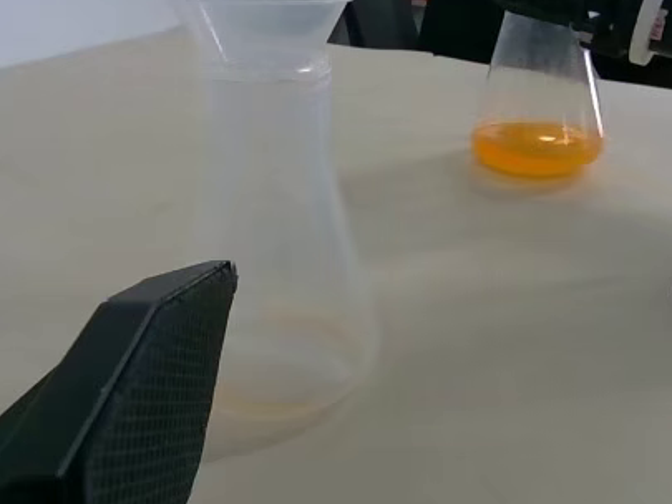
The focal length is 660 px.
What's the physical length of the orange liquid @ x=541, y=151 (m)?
My estimate is 0.083 m.
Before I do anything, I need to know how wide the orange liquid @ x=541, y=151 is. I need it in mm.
36 mm or so.
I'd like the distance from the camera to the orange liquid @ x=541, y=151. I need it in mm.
Roughly 415 mm.
